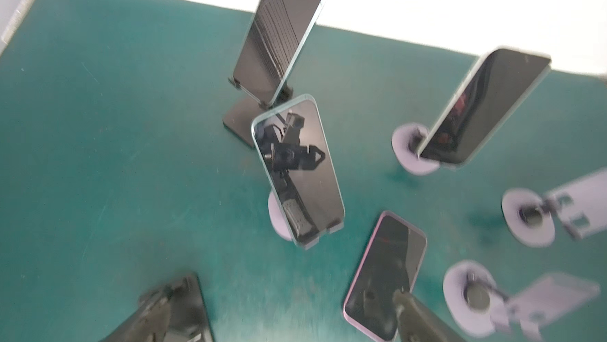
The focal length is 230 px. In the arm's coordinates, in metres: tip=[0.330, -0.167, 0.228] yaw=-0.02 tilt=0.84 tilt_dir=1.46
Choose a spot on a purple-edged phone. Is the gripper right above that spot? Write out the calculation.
Purple-edged phone: pixel (389, 266)
Spot straight below the gripper: (261, 285)
Error right in the picture ≈ 0.173 m
Error up in the picture ≈ 0.018 m
Picture right, in the arm's axes = (cos(yaw), sin(yaw)) = (cos(-0.02), sin(-0.02)) = (1.000, -0.020)
Picture up, in the arm's axes = (-sin(yaw), cos(yaw)) = (0.020, 1.000)
Move = error right × picture right + error up × picture up = 0.173 × (1.000, -0.020) + 0.018 × (0.020, 1.000) = (0.173, 0.015) m
New position = tip + move = (0.330, -0.167) + (0.173, 0.015) = (0.503, -0.152) m
Distance to move = √(0.173² + 0.015²) = 0.174 m
Lined up (within 0.02 m)? 0.174 ≥ 0.02, so no
